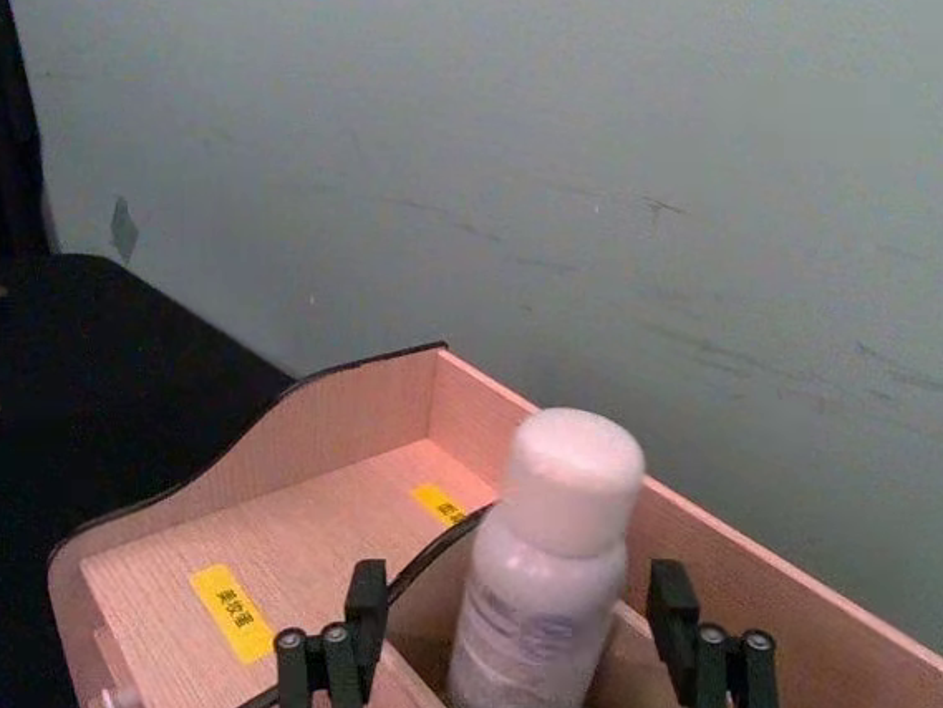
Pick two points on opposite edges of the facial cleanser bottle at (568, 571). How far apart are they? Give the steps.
Real size ≈ 4.2 cm
Edges: (470, 551), (623, 583)
Size in the image = √((623 − 470)² + (583 − 551)²) = 156 px
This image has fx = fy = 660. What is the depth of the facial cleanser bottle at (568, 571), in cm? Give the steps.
Distance = focal length × real size ÷ size in the image = 660 × 4.2 ÷ 156 = 17.8 cm
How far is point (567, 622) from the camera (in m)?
0.173
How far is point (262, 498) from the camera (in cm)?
29.7
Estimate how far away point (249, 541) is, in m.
0.273
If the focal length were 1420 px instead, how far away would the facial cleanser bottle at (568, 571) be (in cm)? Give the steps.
Distance = focal length × real size ÷ size in the image = 1420 × 4.2 ÷ 156 = 38.2 cm
